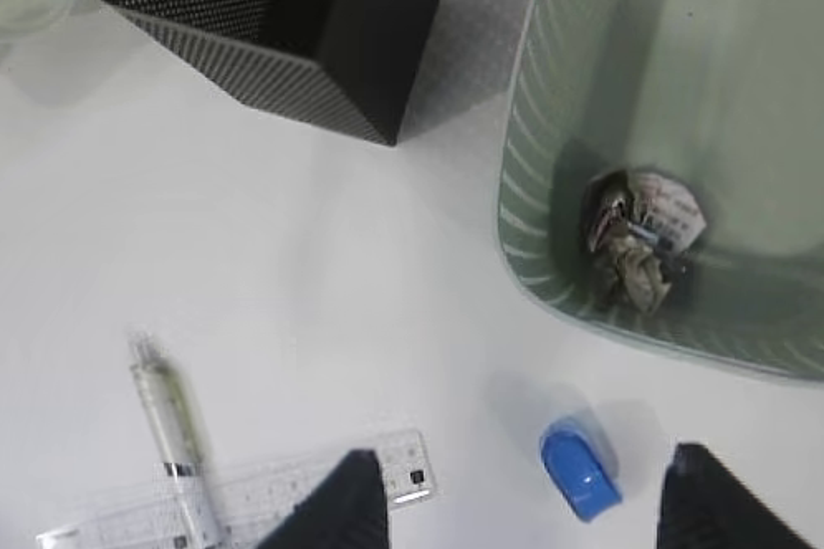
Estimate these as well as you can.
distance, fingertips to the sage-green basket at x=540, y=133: 21.0 centimetres
